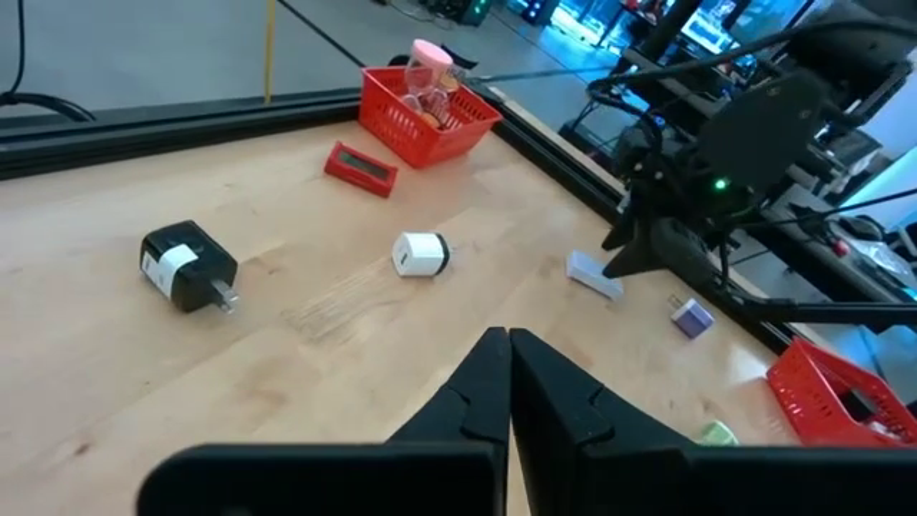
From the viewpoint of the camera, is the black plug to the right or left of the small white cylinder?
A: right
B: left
B
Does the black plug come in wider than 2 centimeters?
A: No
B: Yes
B
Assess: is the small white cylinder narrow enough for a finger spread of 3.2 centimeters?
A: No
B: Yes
A
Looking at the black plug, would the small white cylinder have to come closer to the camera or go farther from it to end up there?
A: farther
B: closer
B
